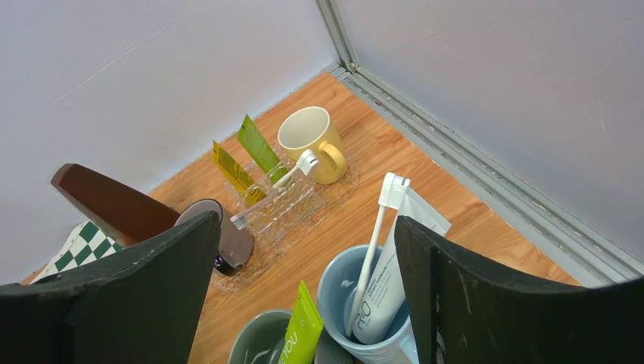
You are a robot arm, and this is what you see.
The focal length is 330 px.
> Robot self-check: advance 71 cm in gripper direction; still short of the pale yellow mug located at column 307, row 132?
Nope.
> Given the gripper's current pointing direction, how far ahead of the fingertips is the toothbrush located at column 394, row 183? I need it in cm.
8.6 cm.
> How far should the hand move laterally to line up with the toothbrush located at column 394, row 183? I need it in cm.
Right by 6.7 cm.
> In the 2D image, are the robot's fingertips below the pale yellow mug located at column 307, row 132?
Yep.
